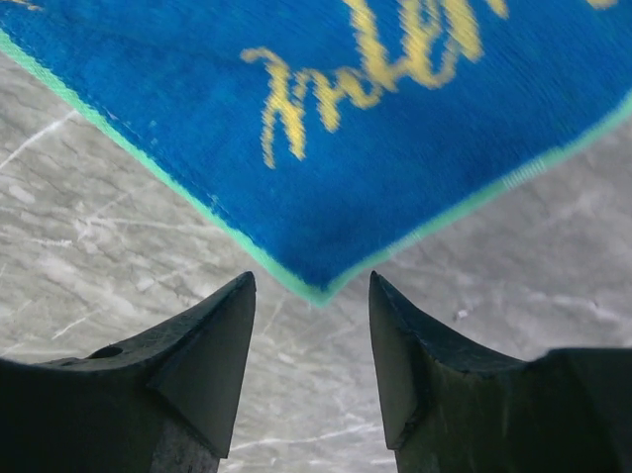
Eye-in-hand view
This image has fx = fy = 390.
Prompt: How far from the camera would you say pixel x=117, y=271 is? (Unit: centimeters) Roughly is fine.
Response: about 18 cm

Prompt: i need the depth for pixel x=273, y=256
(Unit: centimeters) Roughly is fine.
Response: about 17 cm

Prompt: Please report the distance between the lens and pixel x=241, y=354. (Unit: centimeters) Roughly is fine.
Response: about 13 cm

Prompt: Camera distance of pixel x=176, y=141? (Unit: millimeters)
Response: about 140 mm

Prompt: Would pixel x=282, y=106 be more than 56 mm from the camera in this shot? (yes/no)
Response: yes

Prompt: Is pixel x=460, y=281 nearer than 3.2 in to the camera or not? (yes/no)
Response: no

